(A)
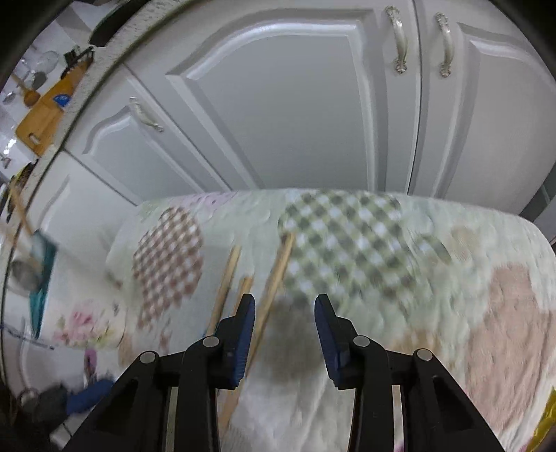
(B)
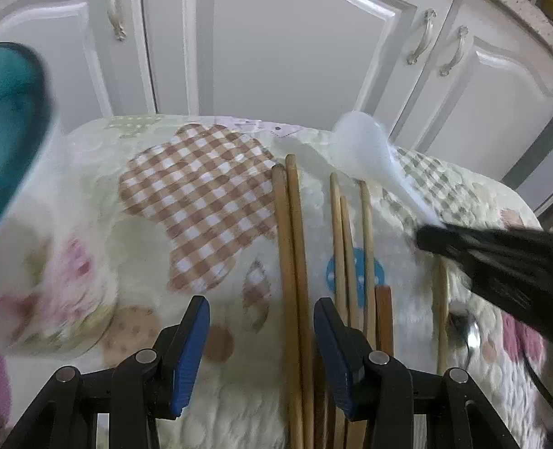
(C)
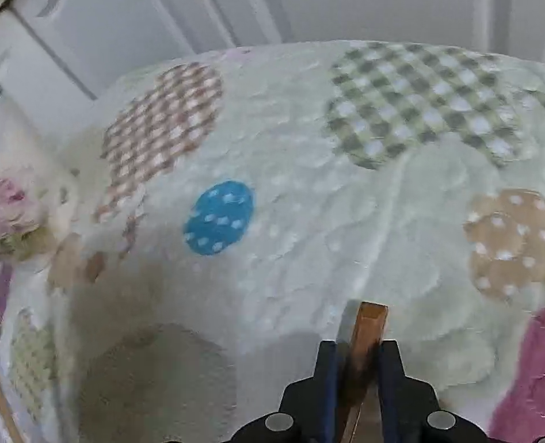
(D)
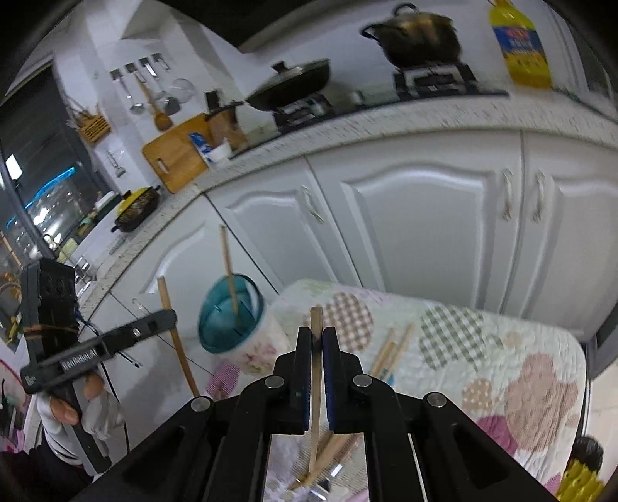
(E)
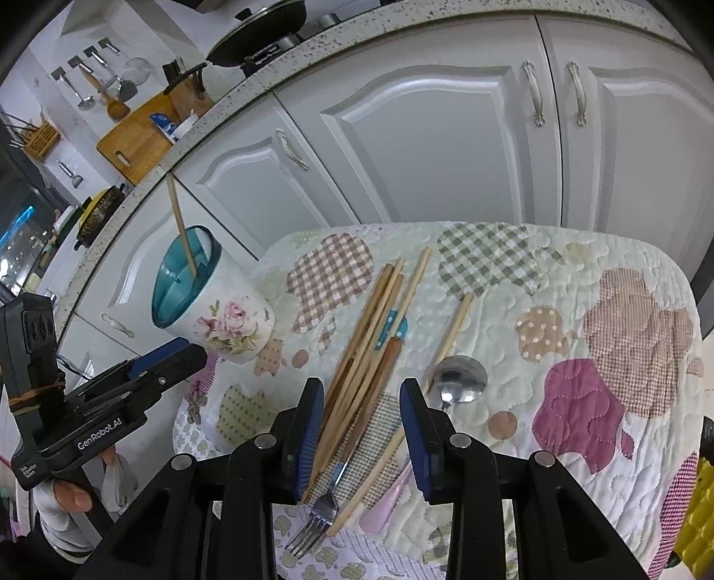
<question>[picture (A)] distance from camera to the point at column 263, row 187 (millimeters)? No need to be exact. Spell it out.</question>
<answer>five hundred twenty-five millimetres</answer>
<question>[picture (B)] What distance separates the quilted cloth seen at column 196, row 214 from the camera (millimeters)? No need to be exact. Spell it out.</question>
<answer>one hundred eighty-two millimetres</answer>
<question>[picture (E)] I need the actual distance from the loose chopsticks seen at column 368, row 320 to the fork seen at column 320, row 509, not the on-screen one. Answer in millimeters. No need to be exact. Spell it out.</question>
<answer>one hundred seventy-nine millimetres</answer>
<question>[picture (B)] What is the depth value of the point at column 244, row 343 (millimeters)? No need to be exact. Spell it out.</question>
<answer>one hundred forty-three millimetres</answer>
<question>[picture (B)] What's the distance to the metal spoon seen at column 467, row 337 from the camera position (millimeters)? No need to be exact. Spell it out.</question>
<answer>one hundred sixty millimetres</answer>
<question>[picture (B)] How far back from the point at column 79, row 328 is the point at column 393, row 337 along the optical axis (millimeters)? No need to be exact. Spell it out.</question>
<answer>fifty-three millimetres</answer>
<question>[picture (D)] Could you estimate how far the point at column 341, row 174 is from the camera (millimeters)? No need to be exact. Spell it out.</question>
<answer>four hundred seventy-four millimetres</answer>
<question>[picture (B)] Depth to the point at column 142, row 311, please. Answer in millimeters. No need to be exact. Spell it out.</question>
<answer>one hundred forty-two millimetres</answer>
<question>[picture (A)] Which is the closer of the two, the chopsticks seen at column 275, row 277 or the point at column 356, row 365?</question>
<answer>the point at column 356, row 365</answer>
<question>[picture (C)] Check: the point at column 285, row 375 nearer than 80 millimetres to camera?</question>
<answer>no</answer>
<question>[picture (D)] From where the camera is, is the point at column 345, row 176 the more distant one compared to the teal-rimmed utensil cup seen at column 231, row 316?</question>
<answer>yes</answer>
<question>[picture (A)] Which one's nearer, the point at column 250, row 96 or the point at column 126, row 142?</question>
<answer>the point at column 250, row 96</answer>
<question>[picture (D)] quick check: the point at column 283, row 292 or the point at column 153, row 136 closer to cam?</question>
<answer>the point at column 283, row 292</answer>
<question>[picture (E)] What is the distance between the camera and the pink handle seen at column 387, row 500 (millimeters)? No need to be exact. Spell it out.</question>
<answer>one hundred sixty-four millimetres</answer>
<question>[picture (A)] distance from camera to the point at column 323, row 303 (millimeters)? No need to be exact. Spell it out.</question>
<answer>one hundred eight millimetres</answer>
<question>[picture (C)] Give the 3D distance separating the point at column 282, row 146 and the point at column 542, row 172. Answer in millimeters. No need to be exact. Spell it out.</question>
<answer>one hundred twenty-seven millimetres</answer>
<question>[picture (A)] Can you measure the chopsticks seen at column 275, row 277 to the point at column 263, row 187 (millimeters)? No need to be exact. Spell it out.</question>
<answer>four hundred three millimetres</answer>
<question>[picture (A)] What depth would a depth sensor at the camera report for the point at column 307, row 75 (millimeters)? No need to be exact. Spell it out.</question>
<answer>two hundred thirty-eight millimetres</answer>
